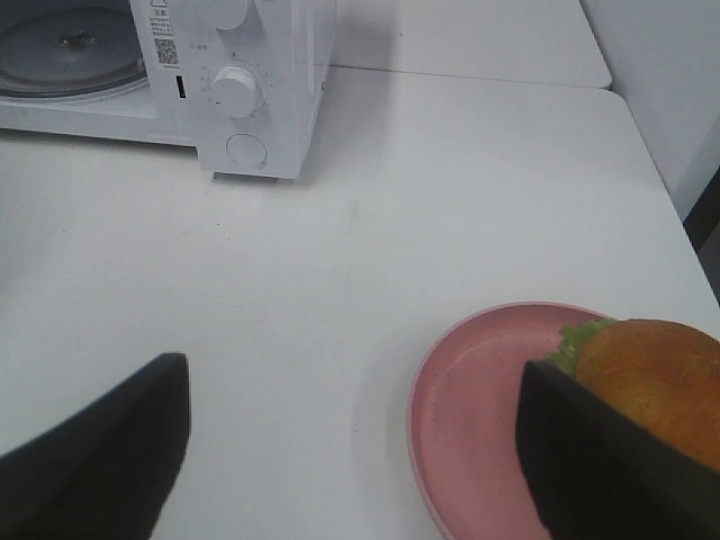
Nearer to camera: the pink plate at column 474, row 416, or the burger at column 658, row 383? burger
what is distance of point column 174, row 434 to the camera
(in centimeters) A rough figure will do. 11
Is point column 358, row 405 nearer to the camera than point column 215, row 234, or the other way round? point column 358, row 405
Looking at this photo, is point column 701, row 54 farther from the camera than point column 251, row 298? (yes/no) Yes
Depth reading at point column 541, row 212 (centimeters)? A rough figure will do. 52
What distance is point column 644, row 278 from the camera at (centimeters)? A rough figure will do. 47
